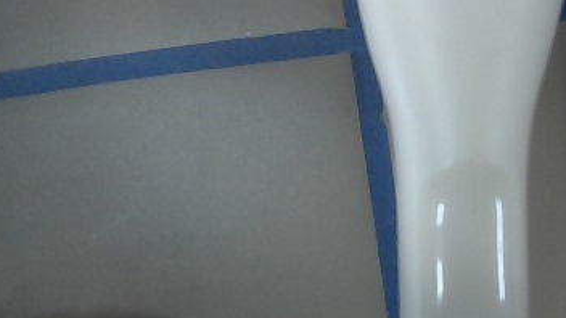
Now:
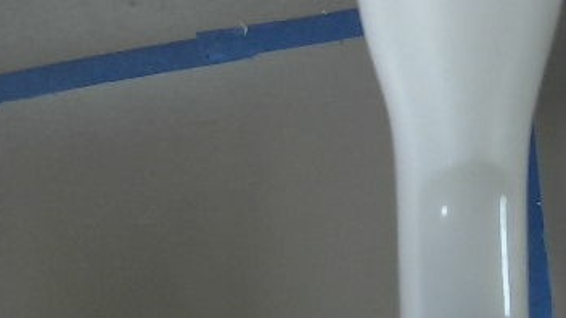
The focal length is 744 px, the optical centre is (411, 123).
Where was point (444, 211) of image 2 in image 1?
moved
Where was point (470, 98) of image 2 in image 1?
moved
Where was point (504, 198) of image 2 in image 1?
moved
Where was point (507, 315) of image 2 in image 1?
moved
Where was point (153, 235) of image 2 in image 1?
out of view
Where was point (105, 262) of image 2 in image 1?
out of view
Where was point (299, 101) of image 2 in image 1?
out of view
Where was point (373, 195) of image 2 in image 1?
out of view
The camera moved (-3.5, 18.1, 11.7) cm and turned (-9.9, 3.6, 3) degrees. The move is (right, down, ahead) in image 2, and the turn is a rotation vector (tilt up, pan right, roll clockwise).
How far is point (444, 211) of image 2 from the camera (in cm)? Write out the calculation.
Match in image 1: it moved, so can't triangulate
Depth ~ 11.9 cm
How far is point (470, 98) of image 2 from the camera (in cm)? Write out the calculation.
Match in image 1: it moved, so can't triangulate
Depth ~ 11.6 cm
